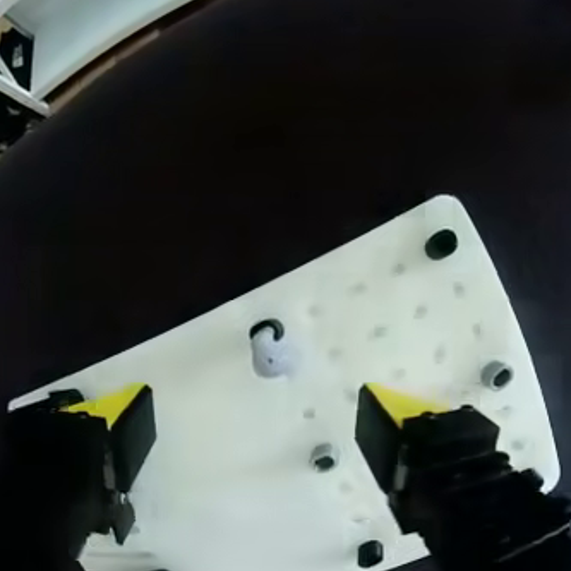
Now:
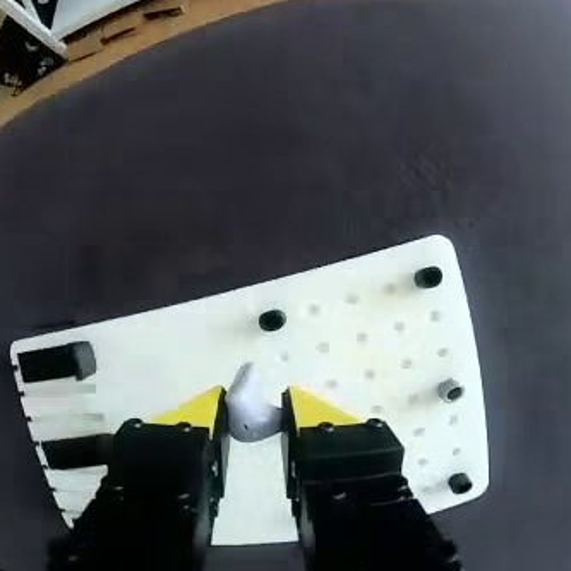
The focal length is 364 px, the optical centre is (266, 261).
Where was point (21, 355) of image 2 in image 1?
[17, 411]
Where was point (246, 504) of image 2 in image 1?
[281, 542]
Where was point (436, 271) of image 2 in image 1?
[448, 235]
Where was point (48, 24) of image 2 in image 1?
[27, 86]
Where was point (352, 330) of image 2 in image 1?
[366, 325]
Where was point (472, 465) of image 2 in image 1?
[538, 458]
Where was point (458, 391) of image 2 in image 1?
[506, 374]
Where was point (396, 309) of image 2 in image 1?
[412, 290]
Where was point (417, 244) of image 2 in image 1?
[420, 209]
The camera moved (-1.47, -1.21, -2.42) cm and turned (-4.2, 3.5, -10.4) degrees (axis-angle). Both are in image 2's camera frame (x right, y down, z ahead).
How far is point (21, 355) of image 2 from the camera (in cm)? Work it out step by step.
Match in image 1: (17, 411)
Lens distortion: too large to triangulate
Depth ~ 18.7 cm
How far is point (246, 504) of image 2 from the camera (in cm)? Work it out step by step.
Match in image 1: (281, 542)
Lens distortion: too large to triangulate
Depth ~ 17.9 cm
